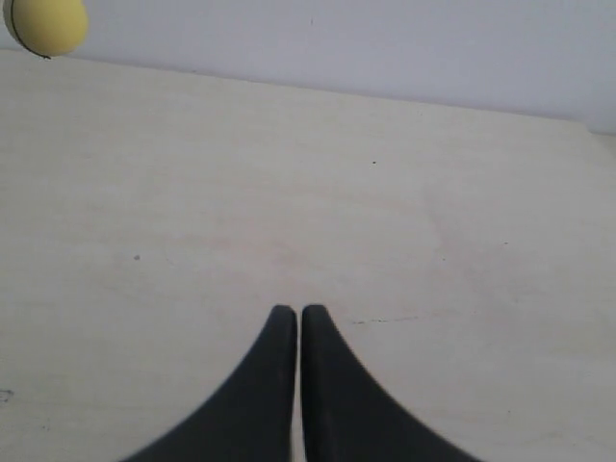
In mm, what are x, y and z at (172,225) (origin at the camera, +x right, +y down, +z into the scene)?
(-110, 12, 391)

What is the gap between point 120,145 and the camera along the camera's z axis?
1.564 ft

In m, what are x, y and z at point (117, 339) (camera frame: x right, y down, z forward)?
(-0.119, 0.081, 0.301)

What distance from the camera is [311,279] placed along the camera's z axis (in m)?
0.364

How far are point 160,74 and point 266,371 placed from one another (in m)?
0.608

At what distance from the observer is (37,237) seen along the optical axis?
0.363m

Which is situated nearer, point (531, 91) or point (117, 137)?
point (117, 137)

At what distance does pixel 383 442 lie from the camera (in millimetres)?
63

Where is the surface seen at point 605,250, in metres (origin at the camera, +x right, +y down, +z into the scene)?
(0.281, 0.037, 0.449)

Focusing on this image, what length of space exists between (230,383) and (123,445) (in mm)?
213

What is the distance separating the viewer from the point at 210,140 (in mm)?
508

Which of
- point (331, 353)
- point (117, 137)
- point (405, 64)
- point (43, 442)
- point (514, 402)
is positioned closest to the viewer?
point (331, 353)

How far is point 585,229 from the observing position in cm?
47.2

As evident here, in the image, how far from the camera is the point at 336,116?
59.1cm

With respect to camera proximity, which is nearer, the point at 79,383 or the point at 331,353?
the point at 331,353

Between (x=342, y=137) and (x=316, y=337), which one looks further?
(x=342, y=137)

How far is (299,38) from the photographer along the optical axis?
0.606 metres

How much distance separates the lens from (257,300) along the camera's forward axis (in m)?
0.340

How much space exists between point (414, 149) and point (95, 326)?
1.262 ft

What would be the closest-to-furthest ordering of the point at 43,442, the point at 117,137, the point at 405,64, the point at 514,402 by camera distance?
the point at 43,442 < the point at 514,402 < the point at 117,137 < the point at 405,64

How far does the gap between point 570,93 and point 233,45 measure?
1.488 feet

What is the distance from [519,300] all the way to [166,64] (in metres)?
0.512

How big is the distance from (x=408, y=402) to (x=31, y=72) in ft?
1.862
